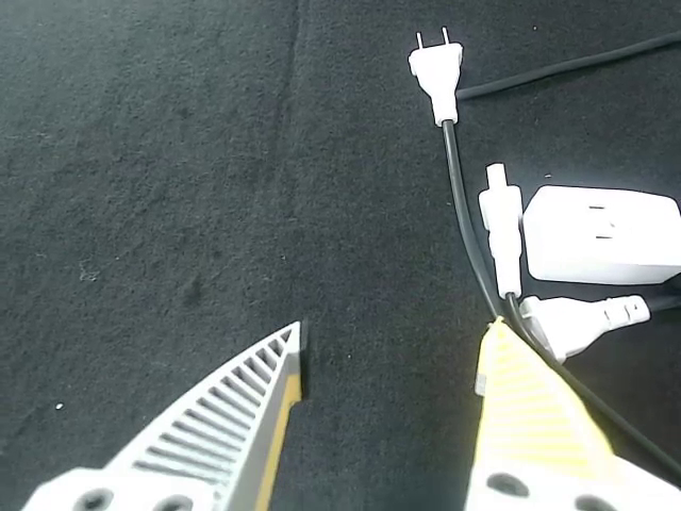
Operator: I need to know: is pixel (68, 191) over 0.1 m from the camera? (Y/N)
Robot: Y
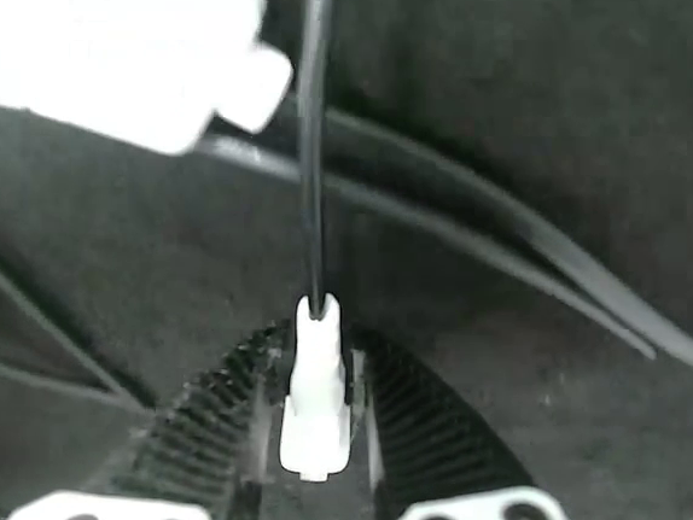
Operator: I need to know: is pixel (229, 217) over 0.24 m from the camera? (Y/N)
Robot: N
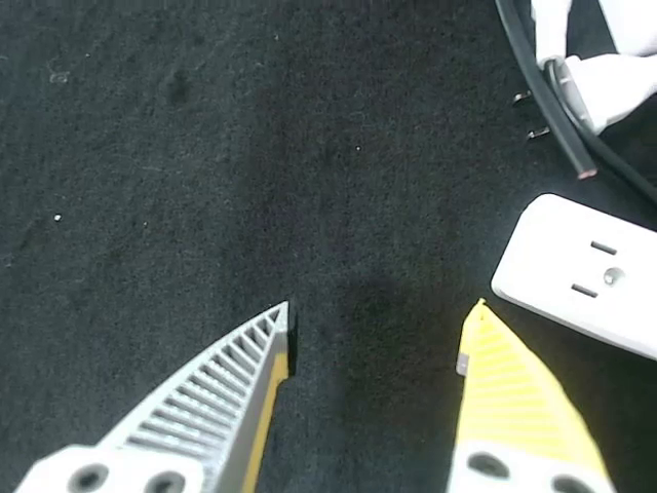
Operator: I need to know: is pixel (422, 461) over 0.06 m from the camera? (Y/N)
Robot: Y
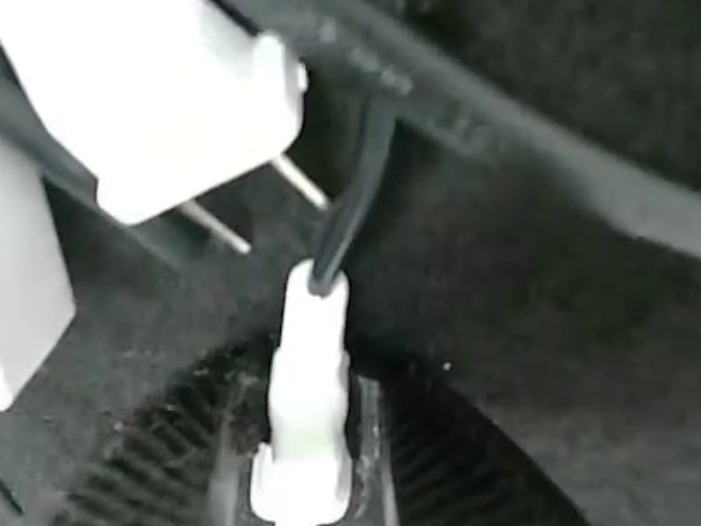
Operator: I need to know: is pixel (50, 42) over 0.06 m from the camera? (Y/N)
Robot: Y
